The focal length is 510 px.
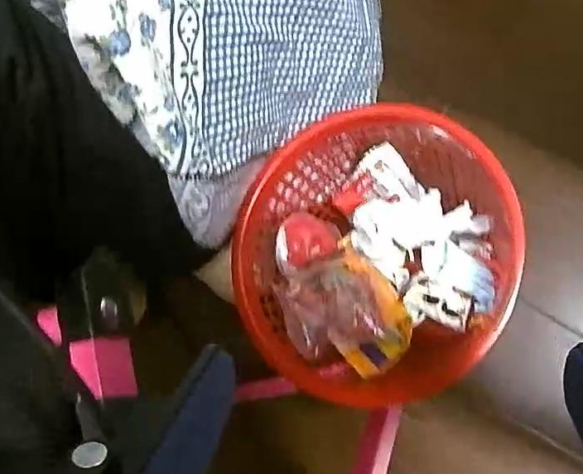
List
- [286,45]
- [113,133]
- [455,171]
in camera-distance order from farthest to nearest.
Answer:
1. [455,171]
2. [286,45]
3. [113,133]

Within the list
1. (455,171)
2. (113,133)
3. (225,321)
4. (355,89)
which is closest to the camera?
(113,133)

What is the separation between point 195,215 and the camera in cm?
31.3

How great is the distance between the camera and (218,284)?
0.520 m

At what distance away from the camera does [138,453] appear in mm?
80

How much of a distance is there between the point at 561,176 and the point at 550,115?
0.070 meters

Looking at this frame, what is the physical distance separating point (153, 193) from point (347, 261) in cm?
14.5

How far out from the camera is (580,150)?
459 mm

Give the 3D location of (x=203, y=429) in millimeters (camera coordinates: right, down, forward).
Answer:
(-20, 40, 102)

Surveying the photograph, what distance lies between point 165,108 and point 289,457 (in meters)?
0.444

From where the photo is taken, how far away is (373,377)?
344 mm

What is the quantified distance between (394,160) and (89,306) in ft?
0.874

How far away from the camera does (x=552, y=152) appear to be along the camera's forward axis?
471 mm

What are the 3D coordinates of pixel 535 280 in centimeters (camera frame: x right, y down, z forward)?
(23.7, 4.5, 45.9)

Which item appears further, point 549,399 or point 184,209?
point 549,399

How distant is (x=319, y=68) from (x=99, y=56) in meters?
0.189

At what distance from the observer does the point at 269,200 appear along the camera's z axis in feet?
1.224

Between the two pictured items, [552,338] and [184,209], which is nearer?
[184,209]

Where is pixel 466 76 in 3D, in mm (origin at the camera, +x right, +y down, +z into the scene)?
(191, -180, 526)

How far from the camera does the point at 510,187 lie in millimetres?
298

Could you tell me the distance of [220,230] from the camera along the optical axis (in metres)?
0.343

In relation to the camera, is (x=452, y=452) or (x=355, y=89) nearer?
(x=355, y=89)

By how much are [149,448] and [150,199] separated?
10.70 inches
